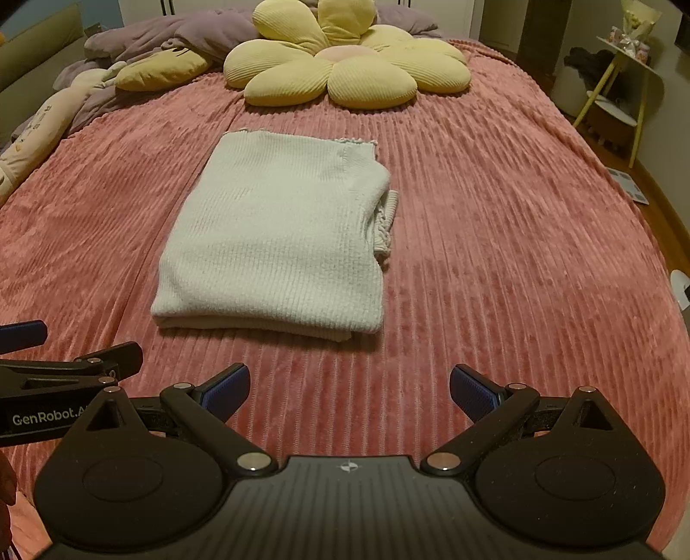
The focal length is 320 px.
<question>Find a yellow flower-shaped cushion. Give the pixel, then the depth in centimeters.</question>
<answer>(345,65), 47.4 centimetres</answer>
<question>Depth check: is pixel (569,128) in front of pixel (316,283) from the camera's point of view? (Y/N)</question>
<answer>N</answer>
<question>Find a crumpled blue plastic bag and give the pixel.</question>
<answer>No crumpled blue plastic bag visible</answer>
